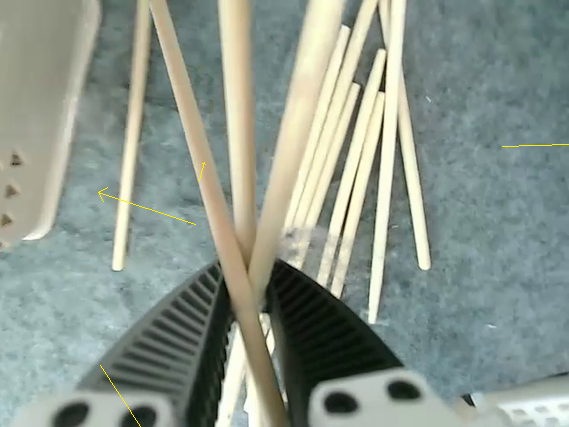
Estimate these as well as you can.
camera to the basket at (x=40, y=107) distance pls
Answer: 17.9cm.
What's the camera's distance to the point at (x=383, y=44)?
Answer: 16.7cm.
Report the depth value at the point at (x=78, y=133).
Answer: 18.3cm.
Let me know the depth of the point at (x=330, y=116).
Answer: 17.6cm.
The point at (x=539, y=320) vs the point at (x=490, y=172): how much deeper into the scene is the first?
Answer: 2.9cm.
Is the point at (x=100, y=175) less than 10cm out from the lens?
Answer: No.
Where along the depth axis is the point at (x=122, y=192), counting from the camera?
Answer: 19.3cm.
